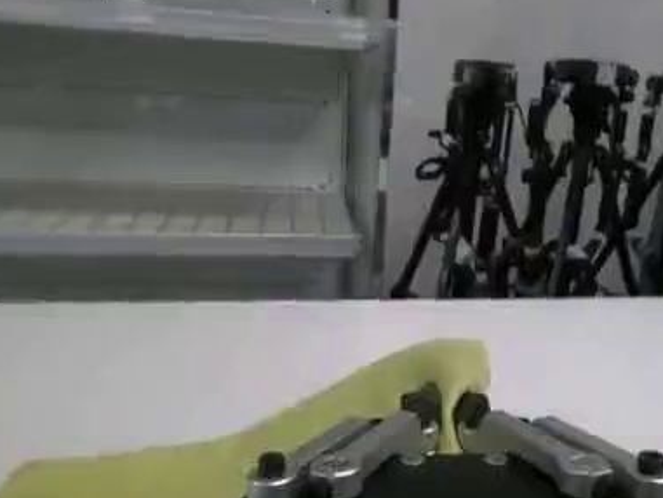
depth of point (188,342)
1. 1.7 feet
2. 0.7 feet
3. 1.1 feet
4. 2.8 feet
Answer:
1. 1.7 feet
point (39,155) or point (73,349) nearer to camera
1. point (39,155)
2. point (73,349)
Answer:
2. point (73,349)
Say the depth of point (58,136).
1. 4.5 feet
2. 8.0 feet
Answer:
1. 4.5 feet
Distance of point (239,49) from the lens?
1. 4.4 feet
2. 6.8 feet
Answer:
1. 4.4 feet
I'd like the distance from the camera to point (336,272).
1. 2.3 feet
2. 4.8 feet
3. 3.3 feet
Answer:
2. 4.8 feet
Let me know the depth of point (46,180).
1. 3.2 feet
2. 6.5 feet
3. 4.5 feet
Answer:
3. 4.5 feet
